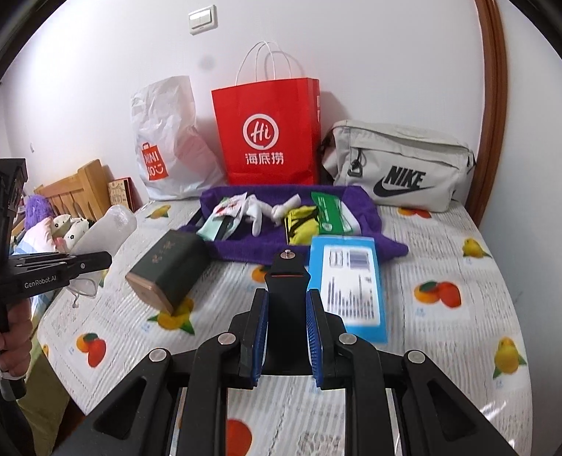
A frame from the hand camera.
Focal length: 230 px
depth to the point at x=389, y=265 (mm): 330
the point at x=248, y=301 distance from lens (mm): 304
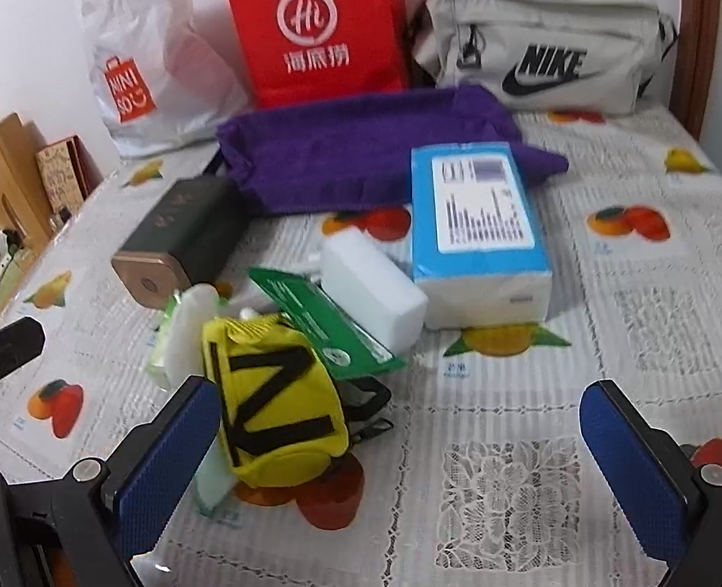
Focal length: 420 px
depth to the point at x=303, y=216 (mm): 413
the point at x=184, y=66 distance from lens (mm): 493
